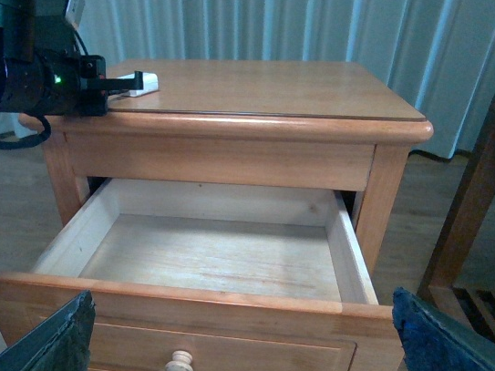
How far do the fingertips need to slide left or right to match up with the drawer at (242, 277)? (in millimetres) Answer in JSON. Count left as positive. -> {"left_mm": -36}
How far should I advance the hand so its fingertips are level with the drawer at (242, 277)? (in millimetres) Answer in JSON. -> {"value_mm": 293}
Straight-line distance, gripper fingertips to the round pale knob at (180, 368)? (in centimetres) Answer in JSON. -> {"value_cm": 24.3}
